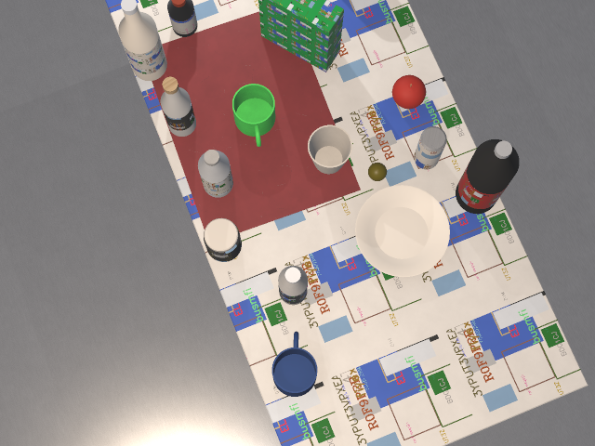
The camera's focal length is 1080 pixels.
**Taking depth into account, what's the distance between the ball at column 376, row 171 and the mug at column 254, row 111, in meters?**
0.30 metres.

**The bottle at column 178, row 108 is how far from the camera, in meters?**
2.15 metres.

**What's nearer the camera in this picture, the mug at column 254, row 111 or point column 49, row 318?**
The mug at column 254, row 111.

**is the ball at column 376, row 171 nearer to camera compared to point column 261, row 413
Write 1 for yes and 0 for no.**
1

**Would you say point column 214, row 178 or point column 2, row 220 is farther from the camera?**
Point column 2, row 220.

